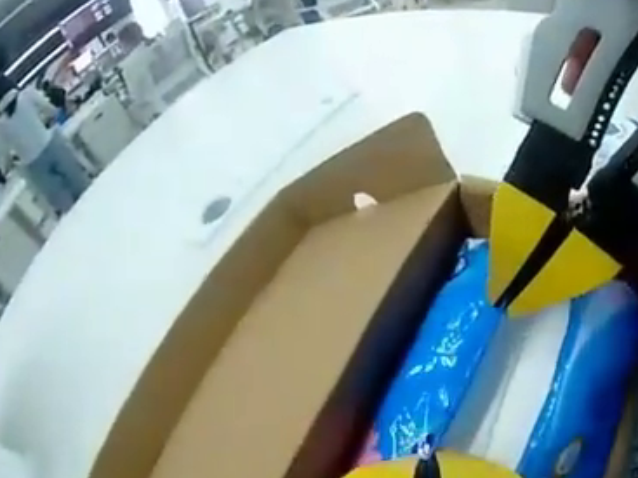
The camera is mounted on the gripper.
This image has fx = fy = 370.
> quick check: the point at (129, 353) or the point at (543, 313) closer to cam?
The point at (543, 313)
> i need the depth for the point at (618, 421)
99 millimetres
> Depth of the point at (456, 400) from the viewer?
115 millimetres
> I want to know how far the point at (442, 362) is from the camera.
128 millimetres
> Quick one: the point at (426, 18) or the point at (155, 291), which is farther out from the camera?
The point at (426, 18)
